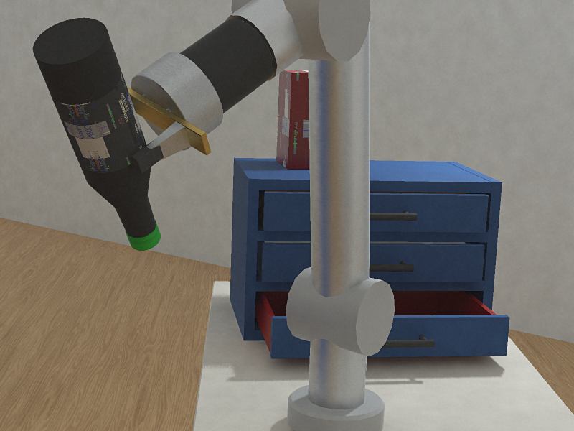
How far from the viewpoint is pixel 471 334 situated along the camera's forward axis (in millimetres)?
1464

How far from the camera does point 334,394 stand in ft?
3.926

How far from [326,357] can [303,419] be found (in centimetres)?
8.0

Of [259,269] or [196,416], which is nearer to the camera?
[196,416]

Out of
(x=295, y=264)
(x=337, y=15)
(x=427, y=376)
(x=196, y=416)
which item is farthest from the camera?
(x=295, y=264)

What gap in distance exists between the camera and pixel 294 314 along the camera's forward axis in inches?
47.17

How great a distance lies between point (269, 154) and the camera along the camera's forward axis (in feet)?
15.311

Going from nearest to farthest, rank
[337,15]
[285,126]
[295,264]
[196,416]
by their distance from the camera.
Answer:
[337,15] → [196,416] → [295,264] → [285,126]

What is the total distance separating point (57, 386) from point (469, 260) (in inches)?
79.36

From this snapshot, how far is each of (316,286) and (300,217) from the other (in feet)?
1.141

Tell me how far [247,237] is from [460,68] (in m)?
2.697

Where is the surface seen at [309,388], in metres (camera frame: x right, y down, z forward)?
(0.028, 0.214, 1.225)

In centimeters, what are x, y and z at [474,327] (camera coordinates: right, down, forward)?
(27.8, 16.6, 146.3)

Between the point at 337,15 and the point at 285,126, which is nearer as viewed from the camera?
the point at 337,15

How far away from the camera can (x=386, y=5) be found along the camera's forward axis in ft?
13.771

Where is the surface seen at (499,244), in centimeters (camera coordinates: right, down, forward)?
(86.9, 11.9, 403.3)

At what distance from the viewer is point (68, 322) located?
391.5cm

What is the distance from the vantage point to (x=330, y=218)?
1148mm

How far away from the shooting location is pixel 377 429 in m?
1.205

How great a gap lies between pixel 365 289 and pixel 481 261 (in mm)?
471

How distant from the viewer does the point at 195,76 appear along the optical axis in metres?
0.854

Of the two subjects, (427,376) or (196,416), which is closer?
(196,416)

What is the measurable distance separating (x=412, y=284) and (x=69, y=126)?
2.911 feet
